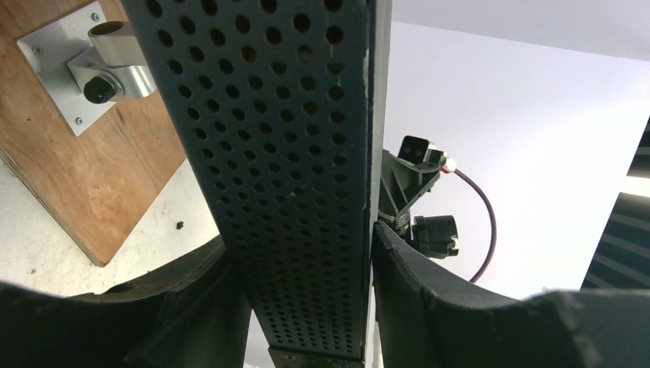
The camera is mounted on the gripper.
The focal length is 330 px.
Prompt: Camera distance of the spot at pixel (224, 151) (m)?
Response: I'd say 0.080 m.

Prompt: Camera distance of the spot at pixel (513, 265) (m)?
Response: I'd say 0.854 m.

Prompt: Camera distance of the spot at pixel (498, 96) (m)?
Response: I'd say 0.798 m.

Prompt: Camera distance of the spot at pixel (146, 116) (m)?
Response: I'd say 0.446 m.

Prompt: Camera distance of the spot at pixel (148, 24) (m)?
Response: I'd say 0.063 m.

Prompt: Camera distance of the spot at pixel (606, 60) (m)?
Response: I'd say 0.775 m.

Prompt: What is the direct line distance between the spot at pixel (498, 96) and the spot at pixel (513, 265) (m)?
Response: They're about 0.433 m apart.

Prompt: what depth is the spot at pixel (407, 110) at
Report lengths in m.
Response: I'd estimate 0.808 m.

